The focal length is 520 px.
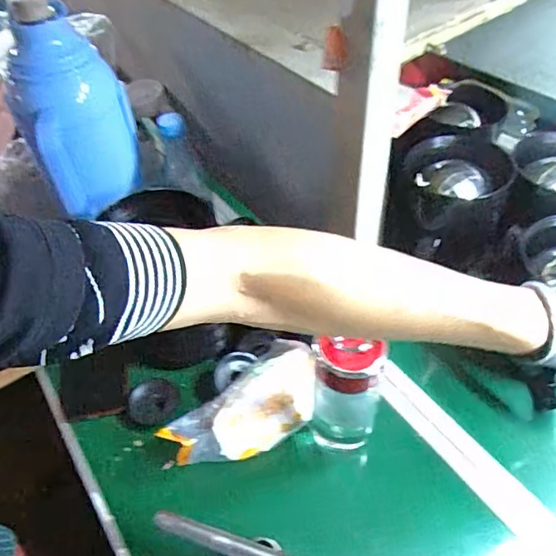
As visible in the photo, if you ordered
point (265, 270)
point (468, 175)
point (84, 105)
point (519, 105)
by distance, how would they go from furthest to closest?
point (519, 105)
point (468, 175)
point (84, 105)
point (265, 270)

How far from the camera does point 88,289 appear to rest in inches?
9.84

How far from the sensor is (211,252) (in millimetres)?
315

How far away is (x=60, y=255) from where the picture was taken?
24.5 cm

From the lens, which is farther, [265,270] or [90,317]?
[265,270]

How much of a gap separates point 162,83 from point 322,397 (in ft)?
1.88

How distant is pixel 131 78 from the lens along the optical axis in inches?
34.07

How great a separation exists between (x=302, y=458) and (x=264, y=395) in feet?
0.27

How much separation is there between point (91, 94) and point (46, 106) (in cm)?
5.2

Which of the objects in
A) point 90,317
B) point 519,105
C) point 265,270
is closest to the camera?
point 90,317

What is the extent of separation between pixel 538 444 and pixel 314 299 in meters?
0.44

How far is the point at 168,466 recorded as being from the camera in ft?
1.88

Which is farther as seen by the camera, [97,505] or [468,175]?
[468,175]

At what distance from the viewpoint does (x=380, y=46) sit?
386 mm

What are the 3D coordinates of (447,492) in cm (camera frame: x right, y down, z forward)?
(18.3, 23.1, 56.1)

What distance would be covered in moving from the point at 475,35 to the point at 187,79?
48.1 cm

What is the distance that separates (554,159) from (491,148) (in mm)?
78

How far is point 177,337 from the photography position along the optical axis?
0.64 m

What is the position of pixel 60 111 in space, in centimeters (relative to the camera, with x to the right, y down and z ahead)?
(-24.4, -18.7, 58.4)

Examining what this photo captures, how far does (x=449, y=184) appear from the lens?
0.66 m

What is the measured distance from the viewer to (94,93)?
59.4 cm

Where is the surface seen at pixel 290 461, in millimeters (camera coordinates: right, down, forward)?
(13, 203, 574)

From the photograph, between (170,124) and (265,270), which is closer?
(265,270)
